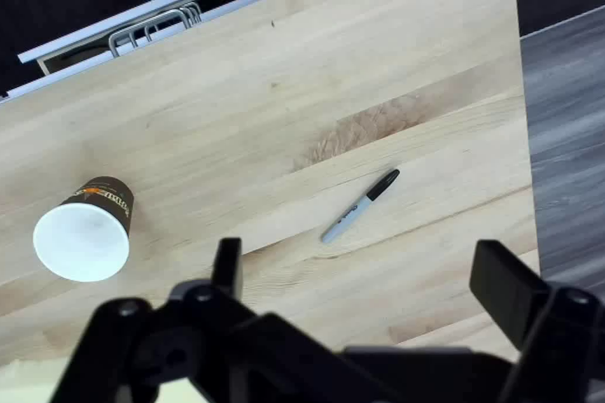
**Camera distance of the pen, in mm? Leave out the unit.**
557

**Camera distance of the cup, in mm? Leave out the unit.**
424

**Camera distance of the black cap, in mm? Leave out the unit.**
544

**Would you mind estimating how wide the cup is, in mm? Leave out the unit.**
109

